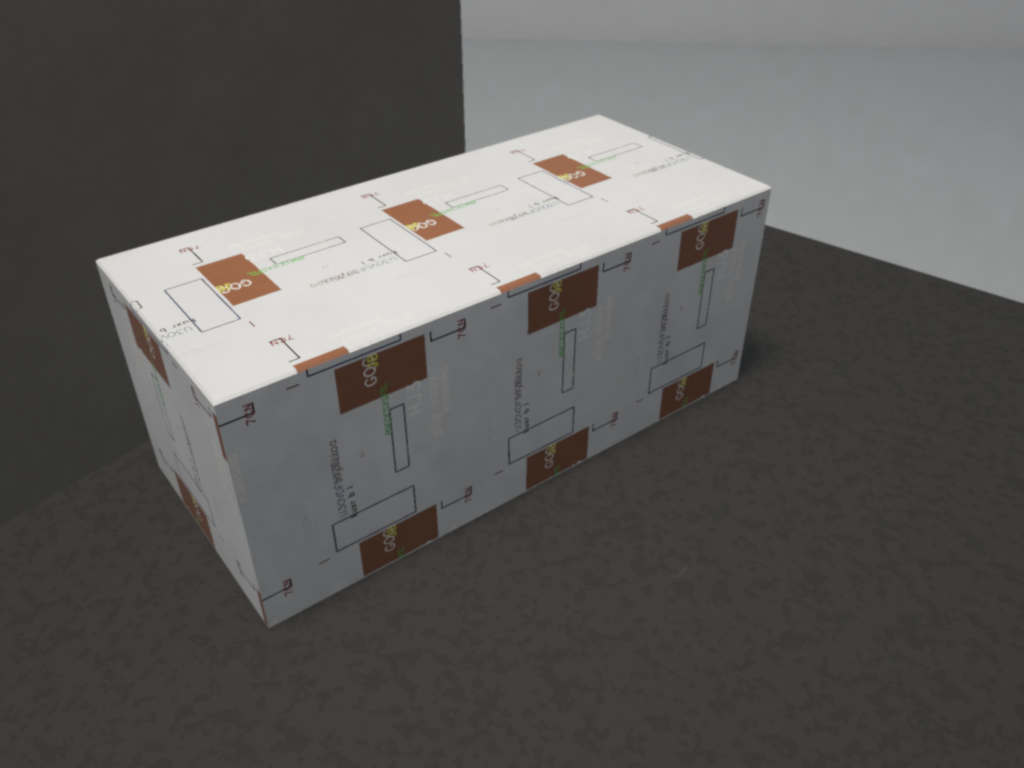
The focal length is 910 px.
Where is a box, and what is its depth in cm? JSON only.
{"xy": [430, 343], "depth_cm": 28.4}
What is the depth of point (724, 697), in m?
0.280
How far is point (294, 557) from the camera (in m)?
0.292
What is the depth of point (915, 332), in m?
0.446
